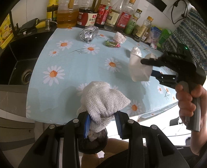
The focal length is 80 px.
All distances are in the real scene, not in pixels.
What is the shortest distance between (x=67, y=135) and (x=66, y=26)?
44.9 centimetres

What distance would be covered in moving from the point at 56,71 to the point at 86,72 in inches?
3.44

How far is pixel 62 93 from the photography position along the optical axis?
0.567 feet

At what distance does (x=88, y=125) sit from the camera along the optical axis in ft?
0.259

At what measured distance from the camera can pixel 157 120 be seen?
3.616 feet

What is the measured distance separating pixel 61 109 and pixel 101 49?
0.793ft

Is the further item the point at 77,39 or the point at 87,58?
the point at 77,39

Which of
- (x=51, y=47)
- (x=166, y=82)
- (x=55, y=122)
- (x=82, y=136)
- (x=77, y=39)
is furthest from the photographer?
(x=77, y=39)

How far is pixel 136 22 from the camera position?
35.1 cm

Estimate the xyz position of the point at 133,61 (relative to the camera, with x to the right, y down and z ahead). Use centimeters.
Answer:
(7.9, -6.6, 19.8)

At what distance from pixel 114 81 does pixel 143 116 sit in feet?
2.259

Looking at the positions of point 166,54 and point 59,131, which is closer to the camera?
point 59,131

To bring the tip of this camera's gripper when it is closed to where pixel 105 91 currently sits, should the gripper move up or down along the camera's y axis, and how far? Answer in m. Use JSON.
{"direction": "up", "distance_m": 0.028}

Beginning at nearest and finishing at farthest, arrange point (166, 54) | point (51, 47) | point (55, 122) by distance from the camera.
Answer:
point (166, 54)
point (55, 122)
point (51, 47)

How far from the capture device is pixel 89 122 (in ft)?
0.295

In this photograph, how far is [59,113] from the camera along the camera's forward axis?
151 mm

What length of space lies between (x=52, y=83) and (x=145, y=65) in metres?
0.242

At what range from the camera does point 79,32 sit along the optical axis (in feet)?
0.977

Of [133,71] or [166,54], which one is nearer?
[166,54]

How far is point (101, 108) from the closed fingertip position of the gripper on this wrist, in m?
0.036

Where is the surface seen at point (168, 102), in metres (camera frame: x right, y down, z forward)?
(0.301, 0.077, 0.273)

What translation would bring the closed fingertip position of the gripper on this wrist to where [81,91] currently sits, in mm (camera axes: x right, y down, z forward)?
(-54, -22, 59)

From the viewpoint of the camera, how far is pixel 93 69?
0.748 feet

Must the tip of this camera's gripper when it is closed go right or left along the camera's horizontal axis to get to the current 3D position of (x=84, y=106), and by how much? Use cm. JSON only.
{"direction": "left", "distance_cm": 2.5}

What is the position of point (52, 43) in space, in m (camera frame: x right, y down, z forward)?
(-0.198, -0.167, 0.229)

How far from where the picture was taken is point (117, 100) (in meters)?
0.102

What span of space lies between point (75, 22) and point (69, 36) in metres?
0.132
